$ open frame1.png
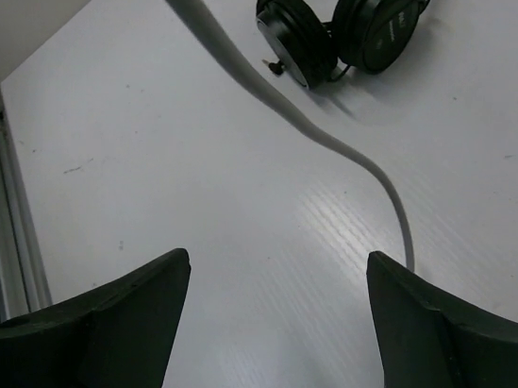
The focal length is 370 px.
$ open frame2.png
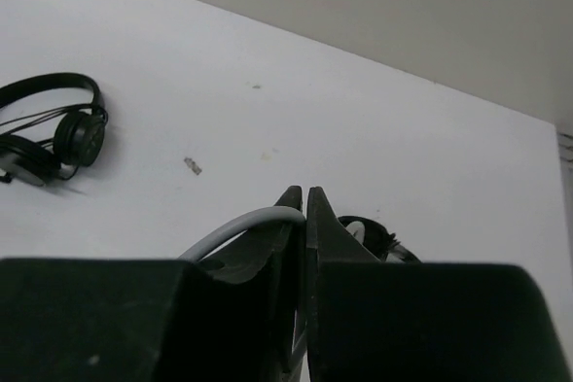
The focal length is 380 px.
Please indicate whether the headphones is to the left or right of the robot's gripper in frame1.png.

right

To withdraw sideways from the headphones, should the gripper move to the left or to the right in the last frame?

right

